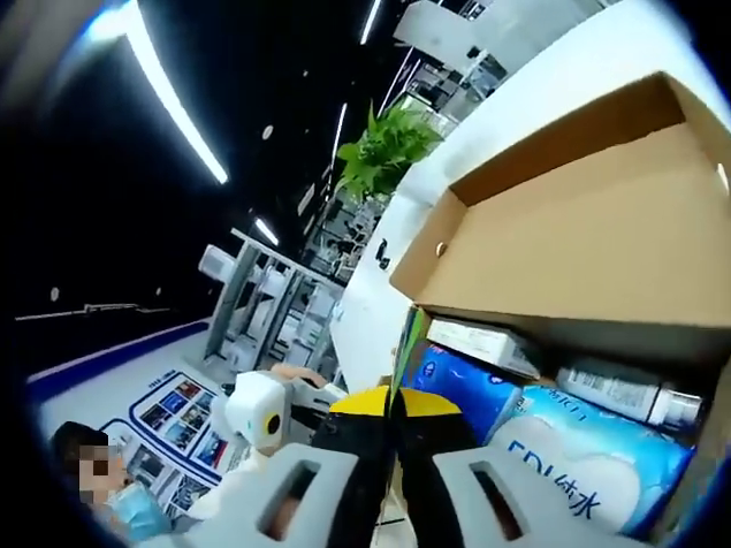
What is the Euclidean distance between the spot at pixel 225,196 and the spot at pixel 395,222 in centimeters? Use a full sentence.
Taking depth into account, the spot at pixel 225,196 and the spot at pixel 395,222 are 270.2 cm apart.
please estimate depth for the spot at pixel 225,196
Use centimeters. Use a full sentence.
Seen from the camera, the spot at pixel 225,196 lies at a depth of 275.9 cm.
Give the 3D distance separating the spot at pixel 408,114 and the spot at pixel 520,179. Use centimeters. Use a full sentence.
In the real scene, the spot at pixel 408,114 and the spot at pixel 520,179 are separated by 52.0 cm, point to point.
how far behind the spot at pixel 520,179, depth-wise, is the spot at pixel 395,222 in centimeters? Use a full sentence.
The camera's distance to the spot at pixel 395,222 is greater than its distance to the spot at pixel 520,179 by 100.4 cm.
What distance is the spot at pixel 408,114 from the camera at in centimeters? Use a full sentence.
Relative to the camera, the spot at pixel 408,114 sits at a depth of 57.2 cm.
Is the spot at pixel 427,85 nearer to the camera than the spot at pixel 593,238, or the other way round? Use a full sentence.
Out of the spot at pixel 593,238 and the spot at pixel 427,85, closest to the camera is the spot at pixel 593,238.
what depth is the spot at pixel 469,381 at
Use centimeters. Use a full sentence.
From the look of it, the spot at pixel 469,381 is 17.1 cm from the camera.
Any idea how far the spot at pixel 427,85 is from the spot at pixel 469,381 in centimeters? Use a full sentence.
The real-world distance between the spot at pixel 427,85 and the spot at pixel 469,381 is approximately 578.2 cm.
